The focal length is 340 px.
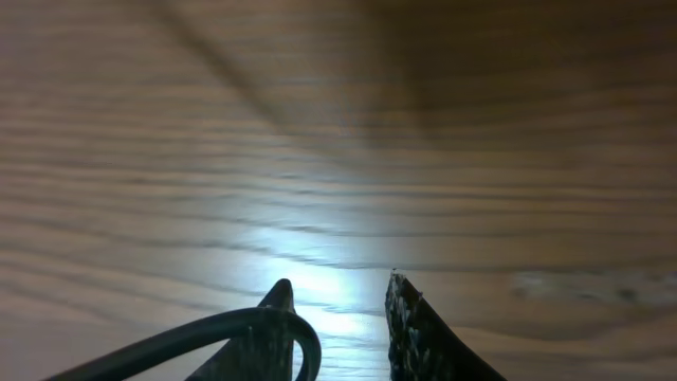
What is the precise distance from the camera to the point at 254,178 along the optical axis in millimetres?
154

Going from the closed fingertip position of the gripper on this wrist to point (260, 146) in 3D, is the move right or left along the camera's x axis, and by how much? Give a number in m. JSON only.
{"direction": "left", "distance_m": 0.032}

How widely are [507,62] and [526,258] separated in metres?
0.085

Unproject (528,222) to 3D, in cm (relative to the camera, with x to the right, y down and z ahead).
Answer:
(8.3, 1.5, 14.7)

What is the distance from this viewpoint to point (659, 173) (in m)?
0.136

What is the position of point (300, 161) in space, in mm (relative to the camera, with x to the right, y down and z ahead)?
(-15, -12, 150)

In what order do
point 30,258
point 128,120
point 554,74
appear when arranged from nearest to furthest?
point 554,74 < point 128,120 < point 30,258

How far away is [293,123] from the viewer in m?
0.145

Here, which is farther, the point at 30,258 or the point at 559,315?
the point at 30,258

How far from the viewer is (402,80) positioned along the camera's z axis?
13.6 cm

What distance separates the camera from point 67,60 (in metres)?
0.147

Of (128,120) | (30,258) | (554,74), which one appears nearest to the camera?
(554,74)

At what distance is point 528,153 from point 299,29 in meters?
0.104

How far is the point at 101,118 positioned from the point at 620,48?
21.3 cm

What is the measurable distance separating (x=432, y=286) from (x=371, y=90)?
9.4cm

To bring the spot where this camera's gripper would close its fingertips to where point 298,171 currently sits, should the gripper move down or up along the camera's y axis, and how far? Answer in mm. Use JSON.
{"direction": "up", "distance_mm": 42}

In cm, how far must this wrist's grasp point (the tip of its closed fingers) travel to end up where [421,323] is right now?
3.2

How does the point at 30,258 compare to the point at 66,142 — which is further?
the point at 30,258

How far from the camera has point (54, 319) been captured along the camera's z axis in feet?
0.631

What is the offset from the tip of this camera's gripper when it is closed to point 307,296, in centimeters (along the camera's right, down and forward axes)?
(-1.4, 1.9, 7.6)

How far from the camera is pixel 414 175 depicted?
0.146 m

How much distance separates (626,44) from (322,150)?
0.120 m

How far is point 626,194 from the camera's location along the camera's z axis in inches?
5.49

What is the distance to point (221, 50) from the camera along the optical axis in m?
0.139

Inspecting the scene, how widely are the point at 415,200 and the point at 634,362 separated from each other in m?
0.133

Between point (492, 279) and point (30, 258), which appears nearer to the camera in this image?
point (492, 279)

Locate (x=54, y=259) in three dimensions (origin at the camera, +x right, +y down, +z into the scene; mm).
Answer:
(-149, 38, 180)
